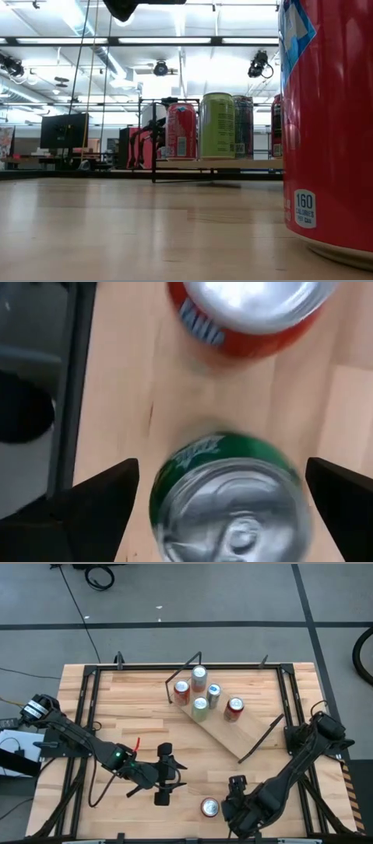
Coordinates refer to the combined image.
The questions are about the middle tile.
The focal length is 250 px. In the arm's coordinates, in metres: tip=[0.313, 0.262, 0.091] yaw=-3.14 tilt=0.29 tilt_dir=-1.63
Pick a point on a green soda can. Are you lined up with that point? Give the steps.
Green soda can: pixel (226, 496)
Where the gripper would land: (226, 466)
Gap right in the image ≈ -0.002 m
Gap up in the image ≈ -0.004 m
Image right, in the arm's axes = (cos(yaw), sin(yaw)) = (cos(-3.14), sin(-3.14)) = (-1.000, -0.002)
Image up, in the arm's axes = (-sin(yaw), cos(yaw)) = (0.002, -1.000)
Move = gap right × image right + gap up × image up = -0.002 × (-1.000, -0.002) + (-0.004) × (0.002, -1.000) = (0.002, 0.004) m
New position = tip + move = (0.313, 0.262) + (0.002, 0.004) = (0.315, 0.266) m
Length of the move = √(0.002² + 0.004²) = 0.004 m
Lined up (within 0.02 m)? 0.004 < 0.02, so yes
